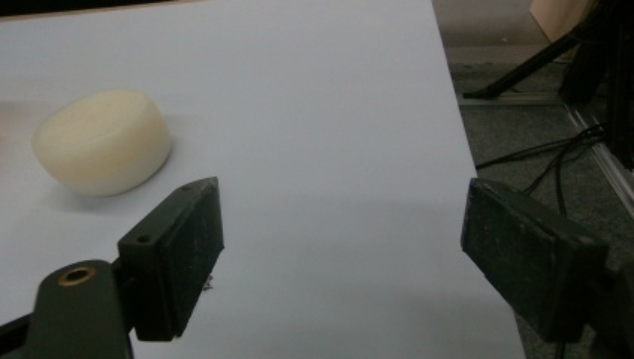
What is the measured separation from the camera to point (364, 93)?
0.209 metres

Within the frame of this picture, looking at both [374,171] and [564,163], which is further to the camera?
[564,163]

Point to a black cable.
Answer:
[539, 153]

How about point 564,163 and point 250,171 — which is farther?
point 564,163

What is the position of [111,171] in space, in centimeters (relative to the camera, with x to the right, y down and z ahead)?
(-10.4, -0.4, 16.4)

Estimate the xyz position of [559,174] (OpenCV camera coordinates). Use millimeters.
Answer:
(679, -14, 900)

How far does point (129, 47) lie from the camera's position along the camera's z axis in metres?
0.348

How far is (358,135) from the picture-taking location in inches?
7.10

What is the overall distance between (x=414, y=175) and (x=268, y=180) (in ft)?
0.238

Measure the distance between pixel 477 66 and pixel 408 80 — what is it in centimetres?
135.5

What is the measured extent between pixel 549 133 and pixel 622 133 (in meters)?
0.225

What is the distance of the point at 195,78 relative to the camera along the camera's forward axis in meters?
0.266

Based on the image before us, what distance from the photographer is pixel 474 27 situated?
1.354 meters

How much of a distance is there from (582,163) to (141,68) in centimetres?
109.7

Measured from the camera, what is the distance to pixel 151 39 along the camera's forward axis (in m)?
0.354

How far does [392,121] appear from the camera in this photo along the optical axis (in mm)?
183

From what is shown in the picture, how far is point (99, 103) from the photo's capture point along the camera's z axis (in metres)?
0.184

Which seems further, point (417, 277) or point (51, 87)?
point (51, 87)
